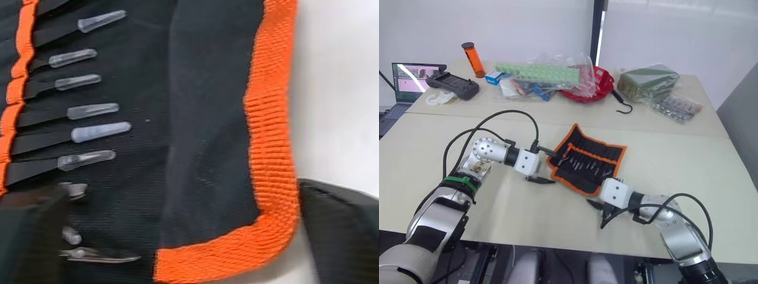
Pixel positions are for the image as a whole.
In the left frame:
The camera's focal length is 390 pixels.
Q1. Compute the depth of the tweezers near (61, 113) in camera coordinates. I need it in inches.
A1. around 5.8 in

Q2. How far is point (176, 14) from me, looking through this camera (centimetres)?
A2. around 13.7 cm

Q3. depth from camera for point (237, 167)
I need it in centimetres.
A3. around 10.1 cm

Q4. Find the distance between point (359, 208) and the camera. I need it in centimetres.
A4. around 7.5 cm

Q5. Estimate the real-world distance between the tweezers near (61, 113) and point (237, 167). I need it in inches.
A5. around 3.1 in

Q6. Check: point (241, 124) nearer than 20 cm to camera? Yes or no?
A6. yes

